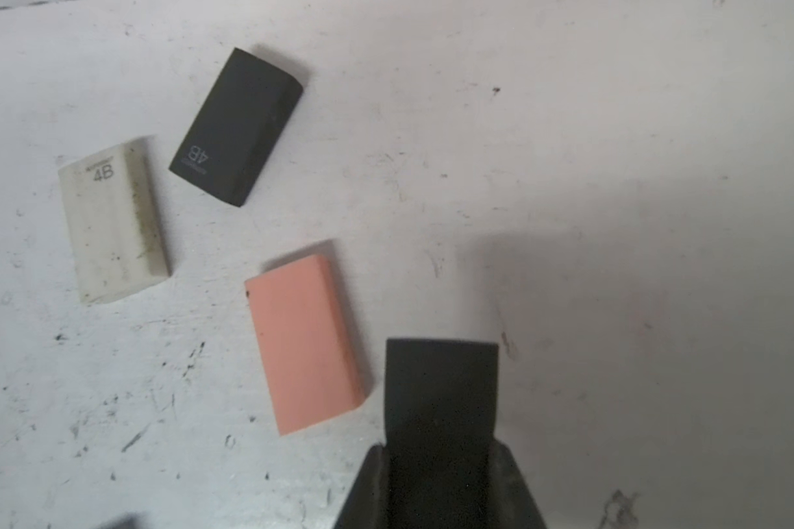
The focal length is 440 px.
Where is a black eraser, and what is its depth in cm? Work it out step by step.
Pixel: (252, 98)
Endpoints: (204, 189), (270, 64)
Size in pixels = sqrt((270 - 204)^2 + (189 - 64)^2) = 141 px
Real size: about 4.4 cm
Distance = focal length * real size / size in pixels = 440 * 4.4 / 141 = 13.7 cm
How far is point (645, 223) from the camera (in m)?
0.13
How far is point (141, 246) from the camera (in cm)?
14.0
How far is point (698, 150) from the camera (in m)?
0.14
